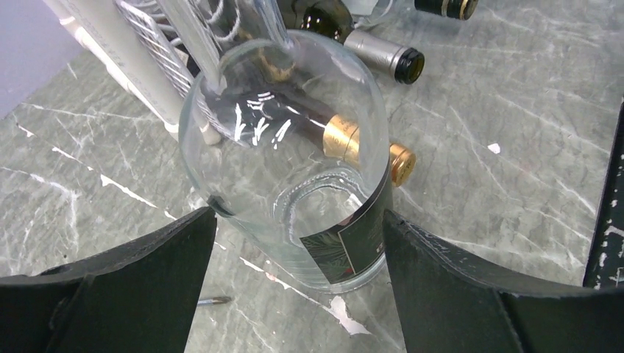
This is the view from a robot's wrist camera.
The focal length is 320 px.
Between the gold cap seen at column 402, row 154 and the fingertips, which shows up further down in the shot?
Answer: the fingertips
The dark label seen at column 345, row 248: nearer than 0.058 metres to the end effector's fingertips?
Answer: yes
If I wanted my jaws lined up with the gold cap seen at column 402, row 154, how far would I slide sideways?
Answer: 0.068 metres right
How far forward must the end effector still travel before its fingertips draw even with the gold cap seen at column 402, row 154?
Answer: 0.071 metres
